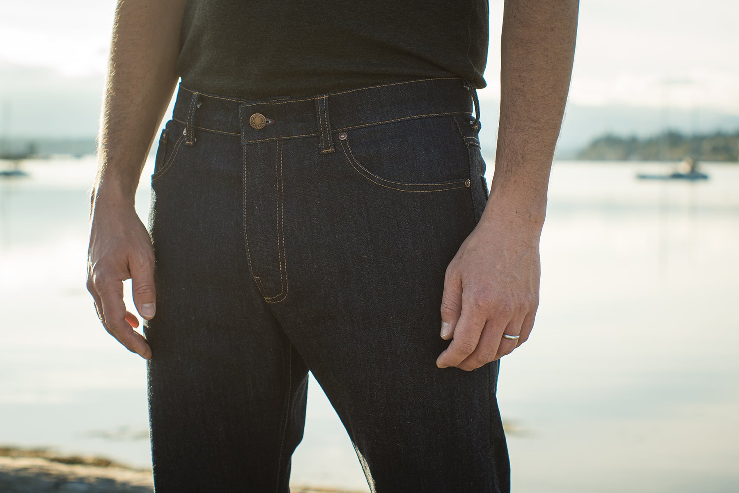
The scene depth at the belt loop at pixel (324, 124) is 39.0 in.
In reality, the belt loop at pixel (324, 124) is 0.5 in wide.
Looking through the camera, the jeans waistband at pixel (323, 110) is about 39.0 in away.
The physical length of the belt loop at pixel (324, 124) comes to roughly 2.4 in.
